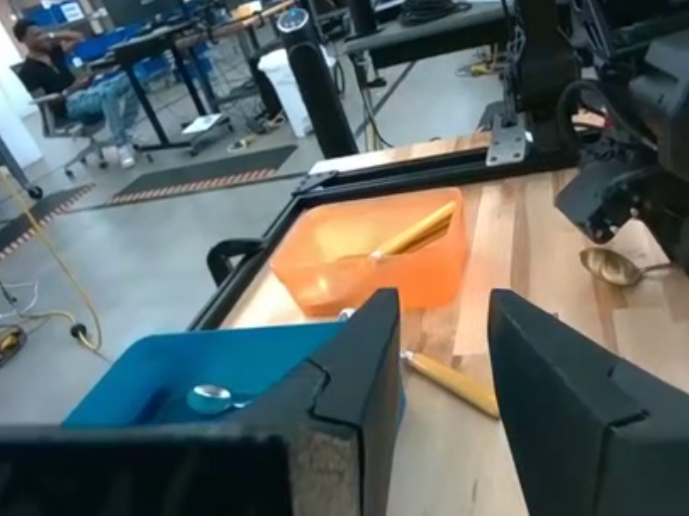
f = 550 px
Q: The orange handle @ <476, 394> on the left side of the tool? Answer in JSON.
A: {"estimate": false}
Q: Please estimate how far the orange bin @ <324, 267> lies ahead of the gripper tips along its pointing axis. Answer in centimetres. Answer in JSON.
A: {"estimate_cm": 39.2}
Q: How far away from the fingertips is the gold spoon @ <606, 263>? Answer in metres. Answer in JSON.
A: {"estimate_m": 0.431}
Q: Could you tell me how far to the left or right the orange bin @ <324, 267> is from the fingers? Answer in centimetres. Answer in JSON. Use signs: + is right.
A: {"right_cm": -8.0}
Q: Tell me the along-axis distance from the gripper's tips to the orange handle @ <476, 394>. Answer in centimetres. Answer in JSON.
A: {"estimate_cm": 24.2}
